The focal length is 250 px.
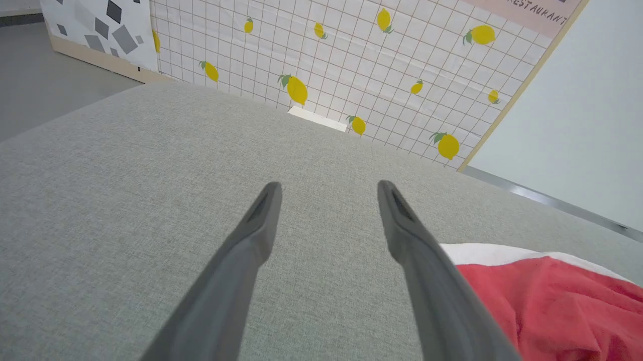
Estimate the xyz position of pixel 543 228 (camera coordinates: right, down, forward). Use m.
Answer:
(0.324, 0.083, 0.343)

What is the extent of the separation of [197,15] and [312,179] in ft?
2.761

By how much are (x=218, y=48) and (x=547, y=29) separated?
99.6 centimetres

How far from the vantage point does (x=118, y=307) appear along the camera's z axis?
0.485ft

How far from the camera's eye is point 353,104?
2.833 feet

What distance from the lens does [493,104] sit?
30.01 inches

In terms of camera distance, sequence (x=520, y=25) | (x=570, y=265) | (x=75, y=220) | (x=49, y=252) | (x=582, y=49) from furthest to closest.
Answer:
(x=582, y=49) → (x=520, y=25) → (x=570, y=265) → (x=75, y=220) → (x=49, y=252)

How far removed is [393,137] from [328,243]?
754 mm

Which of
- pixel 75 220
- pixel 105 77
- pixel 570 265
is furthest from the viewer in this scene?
pixel 105 77

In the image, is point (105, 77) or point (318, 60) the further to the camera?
point (105, 77)

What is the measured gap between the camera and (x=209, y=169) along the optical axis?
9.94 inches

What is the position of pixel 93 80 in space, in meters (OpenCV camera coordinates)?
(-0.895, -0.359, 0.936)

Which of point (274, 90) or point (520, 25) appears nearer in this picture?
point (520, 25)

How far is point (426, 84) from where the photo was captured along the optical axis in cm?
77.7

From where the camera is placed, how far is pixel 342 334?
0.552 feet

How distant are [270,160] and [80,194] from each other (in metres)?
0.170

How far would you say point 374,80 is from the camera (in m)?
0.803

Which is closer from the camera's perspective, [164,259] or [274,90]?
[164,259]

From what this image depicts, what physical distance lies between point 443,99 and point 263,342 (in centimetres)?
84.4

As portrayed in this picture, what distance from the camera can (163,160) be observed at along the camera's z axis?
0.816 ft

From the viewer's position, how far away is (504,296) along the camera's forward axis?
8.30 inches

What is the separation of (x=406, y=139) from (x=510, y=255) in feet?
2.211

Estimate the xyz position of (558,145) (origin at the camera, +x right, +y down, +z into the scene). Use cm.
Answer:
(96.5, -10.5, 95.4)
